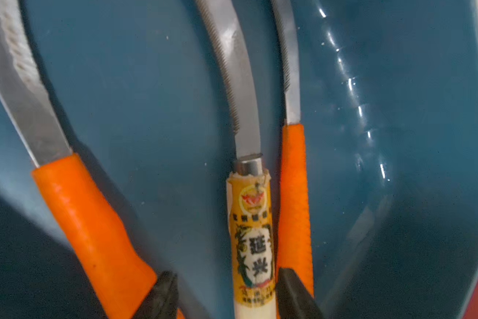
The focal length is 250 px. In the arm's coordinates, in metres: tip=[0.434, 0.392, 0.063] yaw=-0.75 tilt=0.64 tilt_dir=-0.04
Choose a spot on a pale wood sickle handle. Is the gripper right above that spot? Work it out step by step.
Pale wood sickle handle: at (251, 260)
Spot straight below the gripper: (195, 244)
Gap right in the image ≈ 0.022 m
Gap up in the image ≈ -0.004 m
Image right, in the arm's axes = (cos(yaw), sin(yaw)) = (cos(-0.75), sin(-0.75)) = (0.732, -0.682)
Image up, in the arm's axes = (-sin(yaw), cos(yaw)) = (0.682, 0.732)
Move = gap right × image right + gap up × image up = 0.022 × (0.732, -0.682) + (-0.004) × (0.682, 0.732) = (0.013, -0.018) m
New position = tip + move = (0.434, 0.392) + (0.013, -0.018) = (0.447, 0.374) m
Distance to move = √(0.013² + (-0.018)²) = 0.022 m
Lined up (within 0.02 m)? 0.022 ≥ 0.02, so no
